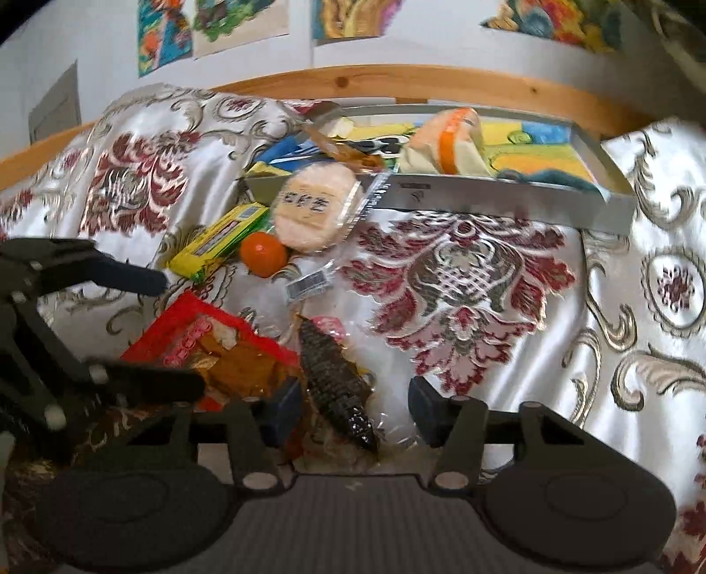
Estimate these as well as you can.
Question: what is distance between the white satin cover at (507, 353) and the wooden rail at (397, 84)
Report lengths in centimeters. A rough figure will do.
Answer: 41

Question: What's the 3D distance the shallow grey tray at (507, 198) to the long yellow packet at (216, 243), in centimeters? A rough figure will do.
Answer: 23

Question: What does the small orange fruit measure across, in centimeters? A rough figure will do.
Answer: 3

Question: Give me the depth of the long yellow packet. Report lengths in centimeters. A rough figure will do.
Answer: 25

